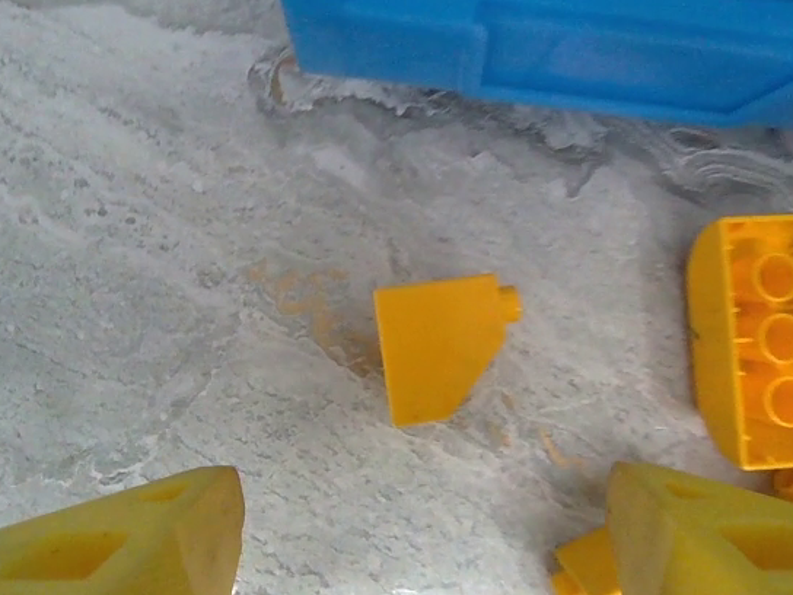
(1) Which side of centre, right or left, is the only one the part of the blue tray at (680,25) is absent from?
Solution: left
(2) If you cut the picture in two and binned the half without the orange lego at (767,293), which half, right or left, did you bin?
Solution: left
